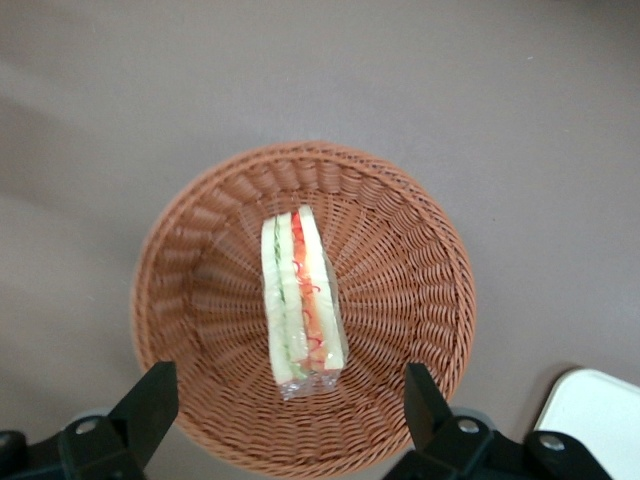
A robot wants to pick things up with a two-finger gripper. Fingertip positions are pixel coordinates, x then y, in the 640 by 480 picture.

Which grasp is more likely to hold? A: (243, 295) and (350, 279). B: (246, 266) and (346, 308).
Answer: A

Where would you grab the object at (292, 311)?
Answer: [[253, 331], [354, 312]]

